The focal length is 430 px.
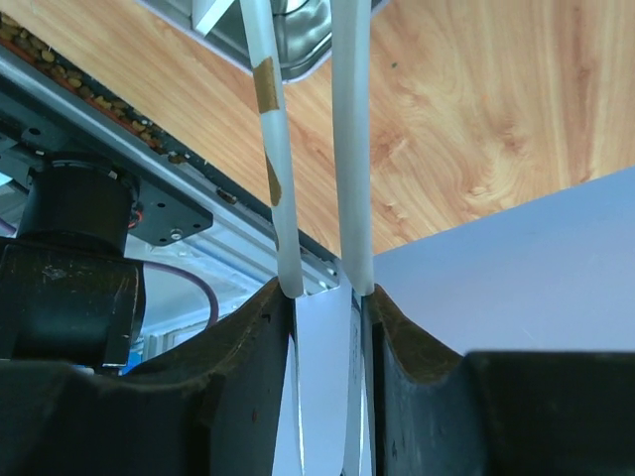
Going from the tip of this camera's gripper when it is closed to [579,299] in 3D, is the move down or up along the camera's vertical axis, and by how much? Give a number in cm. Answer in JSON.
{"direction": "down", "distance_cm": 4.3}

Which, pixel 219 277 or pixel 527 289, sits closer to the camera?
pixel 527 289

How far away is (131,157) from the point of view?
1.027 feet

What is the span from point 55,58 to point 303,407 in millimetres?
422

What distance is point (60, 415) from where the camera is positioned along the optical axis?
36mm

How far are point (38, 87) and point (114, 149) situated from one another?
0.188ft

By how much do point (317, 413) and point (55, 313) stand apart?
345 millimetres

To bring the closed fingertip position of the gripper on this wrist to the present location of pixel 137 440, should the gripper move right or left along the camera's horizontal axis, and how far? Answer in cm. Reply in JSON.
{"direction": "left", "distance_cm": 2.3}

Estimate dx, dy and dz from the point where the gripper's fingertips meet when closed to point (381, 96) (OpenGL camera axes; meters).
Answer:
(0.040, 0.110, -0.129)

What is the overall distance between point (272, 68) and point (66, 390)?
9.2 cm

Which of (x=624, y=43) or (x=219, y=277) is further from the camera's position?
(x=219, y=277)

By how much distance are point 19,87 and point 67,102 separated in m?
0.026

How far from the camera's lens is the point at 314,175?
34.4 cm

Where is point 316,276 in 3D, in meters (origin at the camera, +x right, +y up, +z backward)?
(-0.001, -0.046, -0.517)

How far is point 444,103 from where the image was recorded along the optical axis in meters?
0.287

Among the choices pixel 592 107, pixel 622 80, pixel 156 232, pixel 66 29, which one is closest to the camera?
pixel 66 29

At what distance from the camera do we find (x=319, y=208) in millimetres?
387

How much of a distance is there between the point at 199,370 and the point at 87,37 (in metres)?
0.225

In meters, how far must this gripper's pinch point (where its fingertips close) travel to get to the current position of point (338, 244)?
0.297

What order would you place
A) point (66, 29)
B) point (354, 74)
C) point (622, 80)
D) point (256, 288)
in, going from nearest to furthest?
point (354, 74) < point (66, 29) < point (622, 80) < point (256, 288)

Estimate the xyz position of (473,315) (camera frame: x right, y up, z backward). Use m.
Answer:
(0.166, -0.082, -0.441)

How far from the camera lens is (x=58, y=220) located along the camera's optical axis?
0.876 feet

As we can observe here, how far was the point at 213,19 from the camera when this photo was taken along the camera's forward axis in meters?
0.168

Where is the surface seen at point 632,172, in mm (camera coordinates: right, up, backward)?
(304, 64, -390)

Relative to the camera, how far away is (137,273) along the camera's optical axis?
0.257 meters

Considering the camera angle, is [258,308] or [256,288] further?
[256,288]

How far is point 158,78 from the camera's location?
254mm
